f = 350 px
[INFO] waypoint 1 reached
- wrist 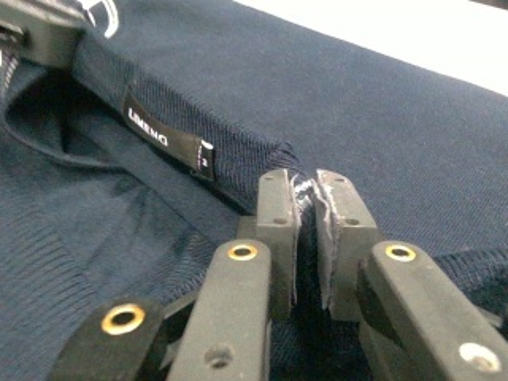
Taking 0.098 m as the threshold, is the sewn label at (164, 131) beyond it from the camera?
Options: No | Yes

Yes

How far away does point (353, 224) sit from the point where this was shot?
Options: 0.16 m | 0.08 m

0.08 m

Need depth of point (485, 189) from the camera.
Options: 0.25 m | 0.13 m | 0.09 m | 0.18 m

0.18 m

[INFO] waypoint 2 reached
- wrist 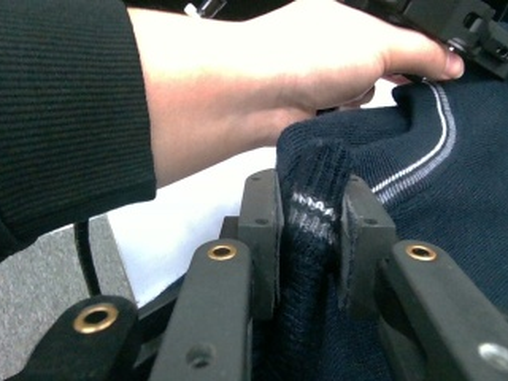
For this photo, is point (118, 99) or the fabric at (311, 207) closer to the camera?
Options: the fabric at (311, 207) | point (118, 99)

the fabric at (311, 207)

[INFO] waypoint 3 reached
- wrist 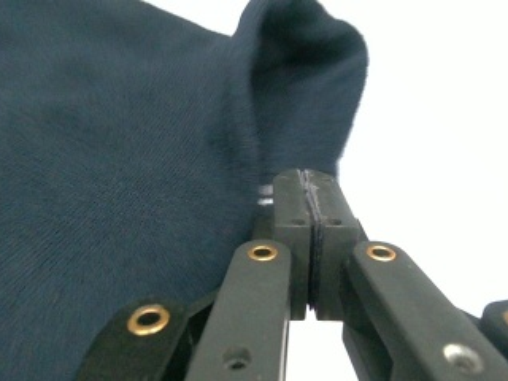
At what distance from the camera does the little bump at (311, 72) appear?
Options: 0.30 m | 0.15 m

0.15 m

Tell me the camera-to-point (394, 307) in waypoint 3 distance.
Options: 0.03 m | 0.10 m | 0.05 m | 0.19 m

0.05 m

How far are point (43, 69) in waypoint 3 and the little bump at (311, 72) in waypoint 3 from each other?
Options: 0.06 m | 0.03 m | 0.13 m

0.13 m

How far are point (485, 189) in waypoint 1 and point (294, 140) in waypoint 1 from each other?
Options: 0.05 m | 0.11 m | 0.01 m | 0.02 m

0.11 m

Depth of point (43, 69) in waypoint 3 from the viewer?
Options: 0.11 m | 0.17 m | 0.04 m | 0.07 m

0.17 m

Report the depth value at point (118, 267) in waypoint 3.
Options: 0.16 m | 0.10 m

0.10 m

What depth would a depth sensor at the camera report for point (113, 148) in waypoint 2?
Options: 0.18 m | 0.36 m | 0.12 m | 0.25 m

0.12 m

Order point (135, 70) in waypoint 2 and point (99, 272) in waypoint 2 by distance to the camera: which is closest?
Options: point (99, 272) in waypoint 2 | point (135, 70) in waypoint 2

point (135, 70) in waypoint 2

